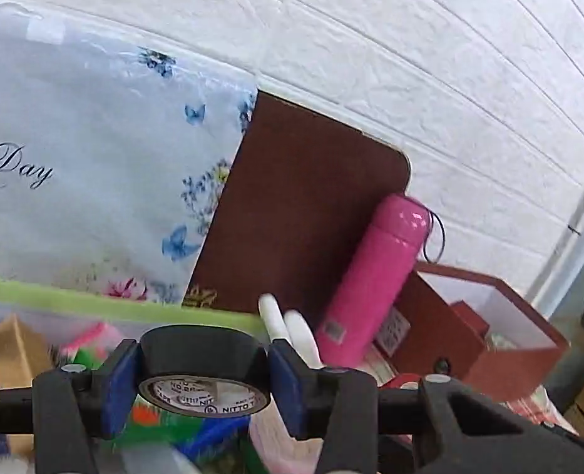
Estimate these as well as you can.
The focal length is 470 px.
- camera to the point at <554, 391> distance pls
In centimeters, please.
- Close to 121.6cm.
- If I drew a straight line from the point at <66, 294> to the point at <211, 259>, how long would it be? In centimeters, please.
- It comes to 18.7cm.
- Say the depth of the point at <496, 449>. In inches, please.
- Approximately 2.7in.
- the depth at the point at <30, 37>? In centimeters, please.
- About 28.6cm.
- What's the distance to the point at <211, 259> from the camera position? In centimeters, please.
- Roughly 45.8cm from the viewpoint.
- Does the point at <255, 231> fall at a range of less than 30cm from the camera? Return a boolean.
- false
